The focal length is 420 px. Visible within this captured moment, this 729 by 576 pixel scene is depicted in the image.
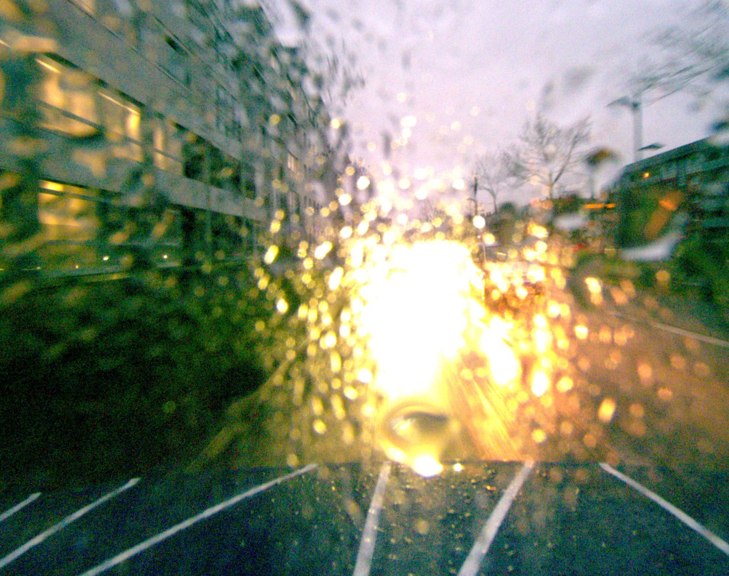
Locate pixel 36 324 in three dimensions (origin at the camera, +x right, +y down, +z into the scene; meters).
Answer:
(-5.64, 0.58, 7.74)

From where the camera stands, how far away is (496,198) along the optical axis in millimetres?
36135

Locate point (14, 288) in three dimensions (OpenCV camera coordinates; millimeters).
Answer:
(-8690, -50, 11120)

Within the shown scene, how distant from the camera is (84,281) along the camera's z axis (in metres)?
13.5

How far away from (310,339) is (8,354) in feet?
13.2

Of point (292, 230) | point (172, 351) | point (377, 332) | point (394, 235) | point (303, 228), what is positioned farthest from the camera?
point (394, 235)

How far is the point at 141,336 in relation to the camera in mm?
6810

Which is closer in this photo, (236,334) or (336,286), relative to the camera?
(236,334)

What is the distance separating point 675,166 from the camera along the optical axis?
60.5 metres

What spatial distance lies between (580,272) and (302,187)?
31.3m

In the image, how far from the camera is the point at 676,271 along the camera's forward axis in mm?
11991

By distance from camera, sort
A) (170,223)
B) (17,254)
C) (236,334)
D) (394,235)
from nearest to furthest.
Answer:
(236,334)
(17,254)
(170,223)
(394,235)

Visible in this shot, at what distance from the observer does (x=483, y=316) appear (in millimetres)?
11903

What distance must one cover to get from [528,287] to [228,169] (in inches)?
976

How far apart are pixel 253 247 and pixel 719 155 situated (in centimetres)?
6252

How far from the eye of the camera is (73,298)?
36.3 ft

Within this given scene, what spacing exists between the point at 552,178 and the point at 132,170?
20444mm

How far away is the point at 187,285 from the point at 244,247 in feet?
45.3

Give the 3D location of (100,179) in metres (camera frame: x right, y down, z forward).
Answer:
(-8.47, -3.56, 13.91)

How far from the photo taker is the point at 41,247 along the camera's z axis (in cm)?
1155

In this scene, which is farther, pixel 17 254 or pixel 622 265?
pixel 622 265

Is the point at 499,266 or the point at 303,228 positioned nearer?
the point at 499,266

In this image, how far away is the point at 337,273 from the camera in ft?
66.7
